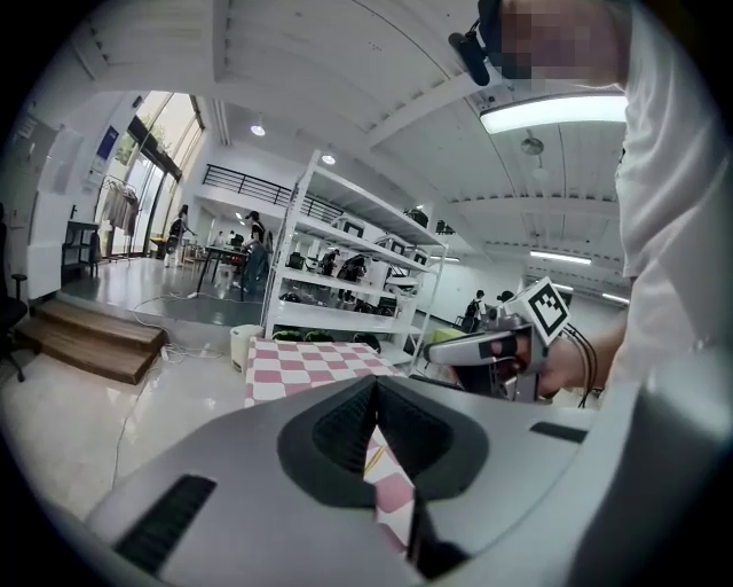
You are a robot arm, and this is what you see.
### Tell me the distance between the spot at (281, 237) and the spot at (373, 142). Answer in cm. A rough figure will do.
157

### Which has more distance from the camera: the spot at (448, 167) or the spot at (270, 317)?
spot at (448, 167)

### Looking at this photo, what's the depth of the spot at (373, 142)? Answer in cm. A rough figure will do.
169

